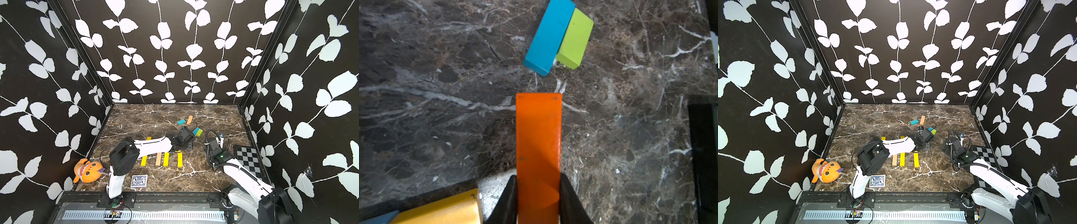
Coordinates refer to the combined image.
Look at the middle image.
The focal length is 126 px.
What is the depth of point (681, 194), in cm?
21.3
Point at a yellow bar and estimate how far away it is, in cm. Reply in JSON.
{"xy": [440, 211], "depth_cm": 9.9}
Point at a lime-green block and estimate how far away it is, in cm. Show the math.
Position in the image: (575, 39)
Opposite edges: (565, 66), (585, 15)
Size in the image = sqrt((585 - 565)^2 + (66 - 15)^2) = 55 px
True size: about 6.4 cm
Depth = focal length * true size / size in the image = 126 * 6.4 / 55 = 14.7 cm
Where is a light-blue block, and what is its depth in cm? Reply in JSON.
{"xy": [548, 37], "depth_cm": 13.8}
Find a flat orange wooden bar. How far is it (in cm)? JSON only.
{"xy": [538, 135], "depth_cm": 8.0}
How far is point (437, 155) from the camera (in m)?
0.113
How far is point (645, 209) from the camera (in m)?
0.186
